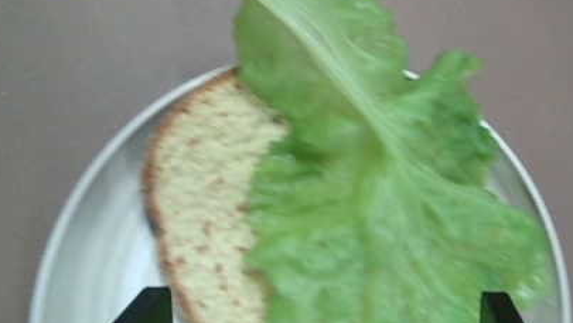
Which way, left or right in the camera's view, would the green lettuce leaf @ (384, 231) move if kicked on the side turned away from the brown bread slice @ (211, 139)? Answer in JSON.
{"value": "left"}
If the image is turned a quarter turn clockwise, does the brown bread slice @ (211, 139) end up lower or higher than the green lettuce leaf @ (384, 231)? Answer in JSON.
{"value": "higher"}
If the screen darkens row by row starting at the bottom, which of the brown bread slice @ (211, 139) or the green lettuce leaf @ (384, 231) goes dark first? Answer in JSON.
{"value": "the green lettuce leaf"}
